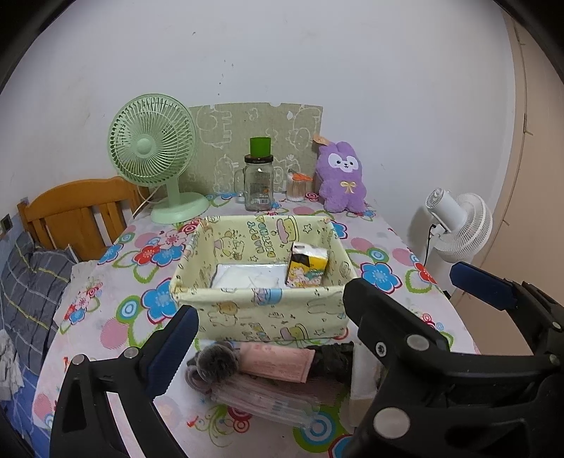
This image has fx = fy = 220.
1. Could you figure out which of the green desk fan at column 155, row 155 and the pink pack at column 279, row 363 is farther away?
the green desk fan
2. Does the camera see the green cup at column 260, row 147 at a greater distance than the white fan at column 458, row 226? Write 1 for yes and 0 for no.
0
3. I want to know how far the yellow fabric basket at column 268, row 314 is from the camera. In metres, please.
0.218 m
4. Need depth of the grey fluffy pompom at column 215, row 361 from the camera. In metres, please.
0.179 m
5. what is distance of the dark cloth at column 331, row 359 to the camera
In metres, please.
0.202 m
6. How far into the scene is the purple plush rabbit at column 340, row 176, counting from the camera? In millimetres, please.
549 mm
